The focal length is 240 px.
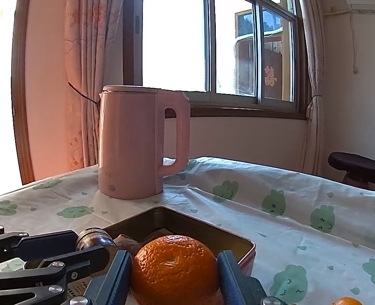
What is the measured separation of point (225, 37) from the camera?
1.603 meters

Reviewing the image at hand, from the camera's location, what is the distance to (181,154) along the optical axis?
44.9 cm

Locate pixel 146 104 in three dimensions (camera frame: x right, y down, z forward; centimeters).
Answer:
(-7.3, -8.8, 42.2)

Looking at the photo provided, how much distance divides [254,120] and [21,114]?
4.917 ft

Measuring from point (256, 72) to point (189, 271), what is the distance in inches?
76.43

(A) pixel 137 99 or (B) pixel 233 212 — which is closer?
(B) pixel 233 212

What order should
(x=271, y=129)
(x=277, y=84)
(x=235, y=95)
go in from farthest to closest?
(x=277, y=84)
(x=271, y=129)
(x=235, y=95)

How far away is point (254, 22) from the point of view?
5.674 ft

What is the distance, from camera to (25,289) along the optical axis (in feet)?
0.262

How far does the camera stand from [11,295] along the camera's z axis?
0.229 feet

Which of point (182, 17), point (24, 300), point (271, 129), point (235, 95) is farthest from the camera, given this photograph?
point (271, 129)

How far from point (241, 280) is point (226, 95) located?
161.7 cm

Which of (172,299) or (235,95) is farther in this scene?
(235,95)

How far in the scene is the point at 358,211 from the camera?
1.039ft

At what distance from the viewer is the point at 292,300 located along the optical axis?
19.5 cm

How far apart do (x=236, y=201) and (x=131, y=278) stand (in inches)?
13.51

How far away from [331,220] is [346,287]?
145 millimetres

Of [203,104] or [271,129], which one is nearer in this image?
[203,104]

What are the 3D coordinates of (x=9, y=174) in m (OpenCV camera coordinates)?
(-0.841, 0.065, 0.898)

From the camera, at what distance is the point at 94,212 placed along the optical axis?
38.3cm

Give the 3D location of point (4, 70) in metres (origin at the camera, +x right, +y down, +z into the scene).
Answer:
(-0.812, -0.424, 0.811)

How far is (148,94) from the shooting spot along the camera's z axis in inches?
16.52

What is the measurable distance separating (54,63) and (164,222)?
95.6 cm
